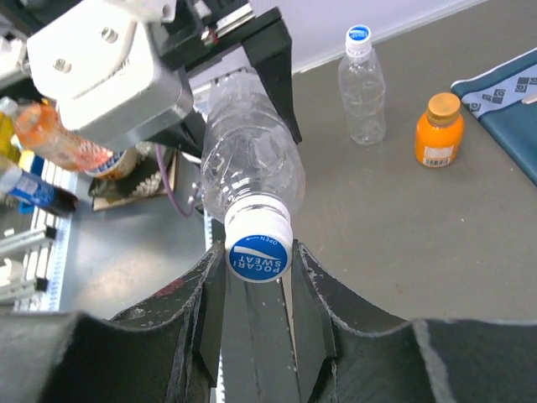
First claim: the small orange bottle at (440, 126) is nearer the camera than the white cap at (258, 218). Second claim: the white cap at (258, 218) is nearer the camera than the small orange bottle at (440, 126). Which is true, the first claim or the second claim? Format: JSON -> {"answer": "the second claim"}
Which side of the small orange bottle at (440, 126) would you tap to send it toward the middle of the picture, left or right? Format: JSON -> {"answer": "right"}
To set a block down between the small orange bottle at (440, 126) and the white cap at (258, 218) in the image, which side of the small orange bottle at (440, 126) should it go on, right or left? Format: JSON -> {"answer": "left"}
Does the small orange bottle at (440, 126) need a bigger clear spot on the shelf than the white cap at (258, 218) before the robot sets it down? Format: JSON -> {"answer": "yes"}
